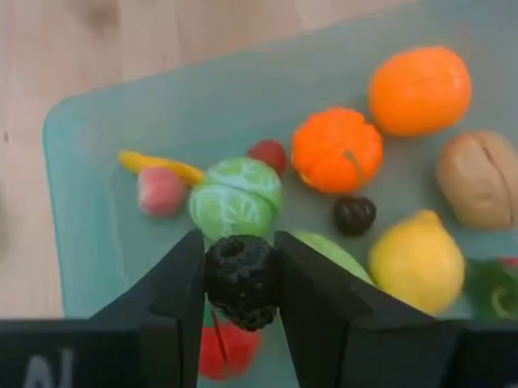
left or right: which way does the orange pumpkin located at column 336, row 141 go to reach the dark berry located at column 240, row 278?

left

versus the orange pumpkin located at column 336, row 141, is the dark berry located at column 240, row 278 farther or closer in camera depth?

closer

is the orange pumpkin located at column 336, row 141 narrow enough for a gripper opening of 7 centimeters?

Yes.

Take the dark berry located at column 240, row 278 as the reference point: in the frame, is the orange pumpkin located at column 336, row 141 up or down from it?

up

